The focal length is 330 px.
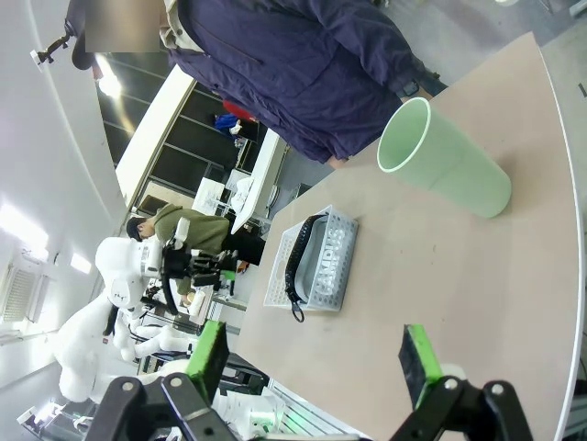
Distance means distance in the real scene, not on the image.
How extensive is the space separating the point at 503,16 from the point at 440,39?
691 millimetres

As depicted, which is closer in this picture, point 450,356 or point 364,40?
point 450,356

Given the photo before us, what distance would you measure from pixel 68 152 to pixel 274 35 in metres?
2.86

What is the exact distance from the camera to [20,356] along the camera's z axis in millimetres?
2360

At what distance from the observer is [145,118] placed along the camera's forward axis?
564.0 cm

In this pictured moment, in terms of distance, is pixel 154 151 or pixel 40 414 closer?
pixel 40 414

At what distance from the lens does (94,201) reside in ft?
12.57

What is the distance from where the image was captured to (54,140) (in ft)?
7.23

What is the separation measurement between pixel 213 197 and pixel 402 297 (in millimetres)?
4744

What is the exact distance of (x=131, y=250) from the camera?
72.5 centimetres

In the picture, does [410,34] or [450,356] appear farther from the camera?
[410,34]

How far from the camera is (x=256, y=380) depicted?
2593 millimetres

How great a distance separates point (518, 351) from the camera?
0.27 metres

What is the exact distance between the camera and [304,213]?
1.06m

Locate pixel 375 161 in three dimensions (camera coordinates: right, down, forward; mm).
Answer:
(181, -148, 714)

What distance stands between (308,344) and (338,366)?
0.15 metres

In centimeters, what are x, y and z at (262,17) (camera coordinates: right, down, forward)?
(-6.8, -44.8, 60.8)
